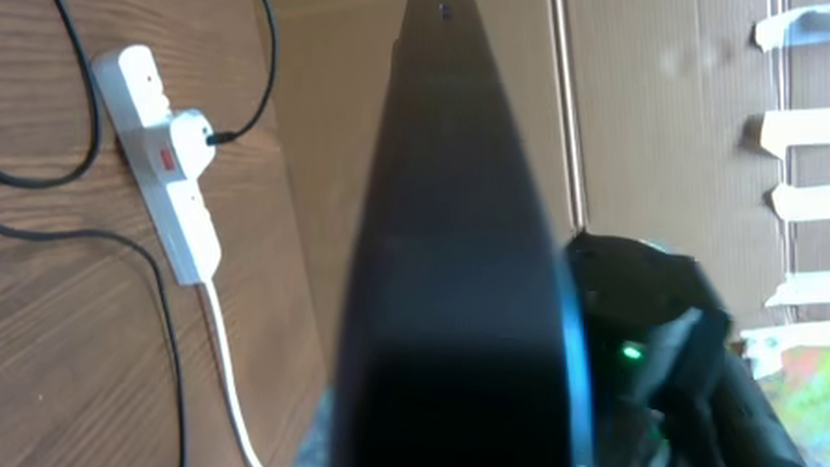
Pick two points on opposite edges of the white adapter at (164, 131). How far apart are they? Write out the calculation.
Actual span ≈ 20.0 cm
Endpoints: (129, 46), (218, 262)
Span in the image = √((218 - 129)² + (262 - 46)²) = 234 px
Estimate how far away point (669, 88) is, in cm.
87.2
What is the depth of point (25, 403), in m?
0.339
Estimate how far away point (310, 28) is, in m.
0.894
